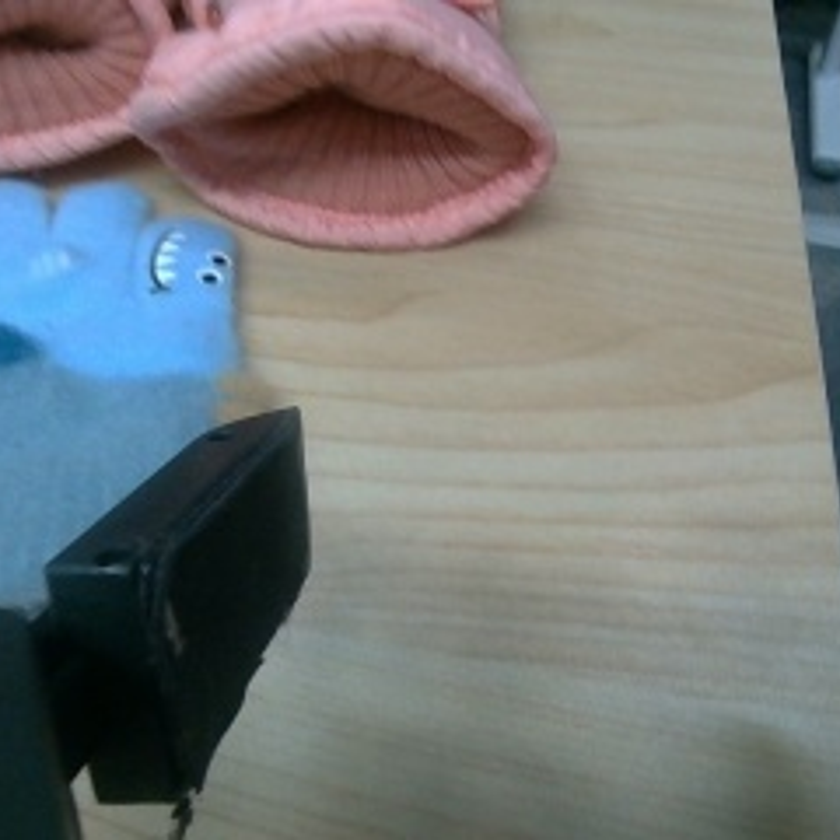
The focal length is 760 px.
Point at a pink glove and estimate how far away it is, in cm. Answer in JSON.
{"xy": [337, 113], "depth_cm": 18.0}
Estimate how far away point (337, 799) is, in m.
0.106
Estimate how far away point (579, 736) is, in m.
0.114
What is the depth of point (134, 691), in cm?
6.4
